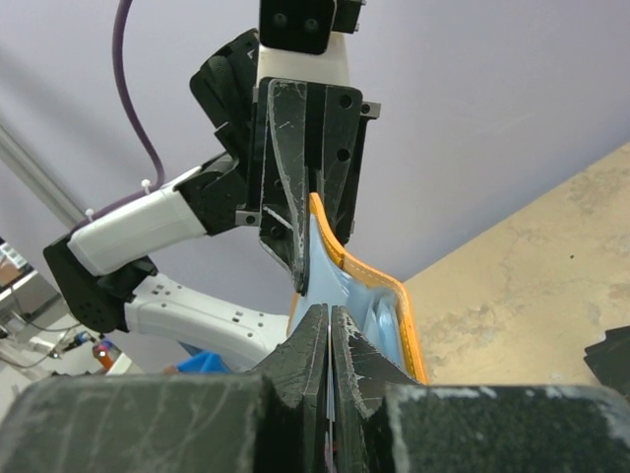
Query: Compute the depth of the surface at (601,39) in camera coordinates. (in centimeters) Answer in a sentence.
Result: In camera coordinates, the surface at (601,39) has a depth of 66.4 cm.
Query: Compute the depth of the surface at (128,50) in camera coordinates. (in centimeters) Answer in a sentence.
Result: In camera coordinates, the surface at (128,50) has a depth of 65.3 cm.
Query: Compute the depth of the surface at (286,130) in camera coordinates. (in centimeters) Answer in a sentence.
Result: In camera coordinates, the surface at (286,130) has a depth of 24.3 cm.
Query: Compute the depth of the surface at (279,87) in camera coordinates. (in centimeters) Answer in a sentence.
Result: In camera coordinates, the surface at (279,87) has a depth of 24.3 cm.
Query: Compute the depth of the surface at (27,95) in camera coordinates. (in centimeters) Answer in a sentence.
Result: In camera coordinates, the surface at (27,95) has a depth of 67.5 cm.
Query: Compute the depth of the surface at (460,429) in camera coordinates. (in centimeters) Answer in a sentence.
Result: In camera coordinates, the surface at (460,429) has a depth of 3.0 cm.
